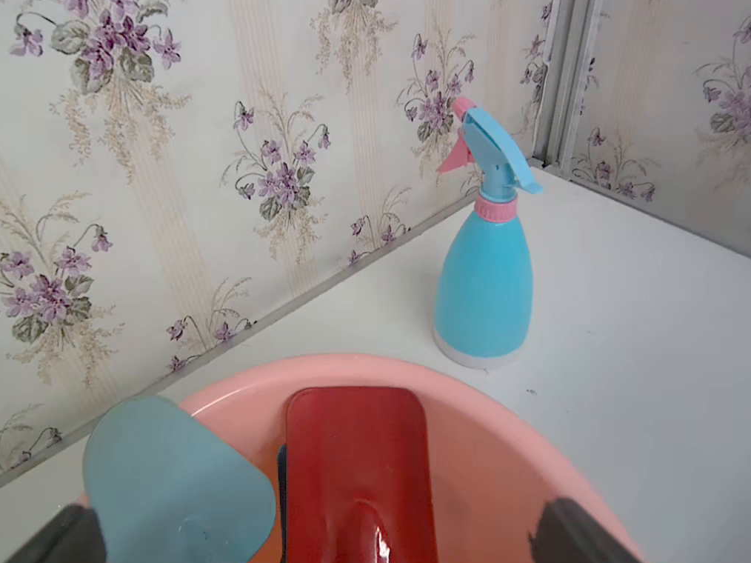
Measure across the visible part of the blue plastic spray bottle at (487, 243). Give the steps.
Real size ~ 20.2 cm
Edges: (484, 368), (492, 118)
Size in the image = sqrt((492 - 484)**2 + (368 - 118)**2) = 250 px
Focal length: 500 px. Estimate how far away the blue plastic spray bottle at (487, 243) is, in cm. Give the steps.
Distance = focal length * real size / size in the image = 500 * 20.2 / 250 = 40.4 cm
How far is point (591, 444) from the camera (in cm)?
38.4
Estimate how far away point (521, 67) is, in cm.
65.1
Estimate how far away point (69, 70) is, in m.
0.356
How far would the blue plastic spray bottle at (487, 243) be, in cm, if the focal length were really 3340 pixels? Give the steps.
Distance = focal length * real size / size in the image = 3340 * 20.2 / 250 = 269.9 cm
